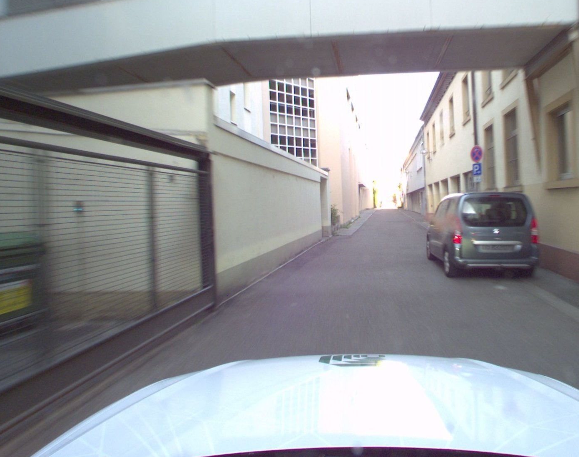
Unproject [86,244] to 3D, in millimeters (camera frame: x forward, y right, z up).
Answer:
(6959, -3123, -222)

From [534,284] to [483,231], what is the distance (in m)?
1.32

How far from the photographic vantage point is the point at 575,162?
659 cm

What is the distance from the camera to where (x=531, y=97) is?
8151 millimetres

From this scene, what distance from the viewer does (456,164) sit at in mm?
18212

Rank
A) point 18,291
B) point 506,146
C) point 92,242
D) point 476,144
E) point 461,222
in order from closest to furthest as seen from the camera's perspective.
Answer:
point 18,291 → point 92,242 → point 461,222 → point 506,146 → point 476,144

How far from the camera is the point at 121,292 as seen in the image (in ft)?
22.4

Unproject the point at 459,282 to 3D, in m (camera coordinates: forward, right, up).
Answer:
(7.39, 3.26, -1.02)

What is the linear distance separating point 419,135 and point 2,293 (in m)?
34.1

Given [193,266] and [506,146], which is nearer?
[193,266]

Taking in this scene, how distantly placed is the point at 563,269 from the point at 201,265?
6.76m

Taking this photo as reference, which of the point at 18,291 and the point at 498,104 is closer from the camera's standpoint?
the point at 18,291

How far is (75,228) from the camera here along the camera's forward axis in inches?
275

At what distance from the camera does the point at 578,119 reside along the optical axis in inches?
251

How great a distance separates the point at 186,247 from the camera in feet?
21.4

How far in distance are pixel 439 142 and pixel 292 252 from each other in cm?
1582

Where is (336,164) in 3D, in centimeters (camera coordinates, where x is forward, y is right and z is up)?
(2430, 300, 390)

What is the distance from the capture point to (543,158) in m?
8.07

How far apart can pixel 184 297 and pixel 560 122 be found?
791 centimetres

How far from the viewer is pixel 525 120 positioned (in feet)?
29.8

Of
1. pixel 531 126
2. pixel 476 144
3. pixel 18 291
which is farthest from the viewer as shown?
pixel 476 144

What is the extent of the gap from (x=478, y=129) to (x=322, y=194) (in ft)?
24.9
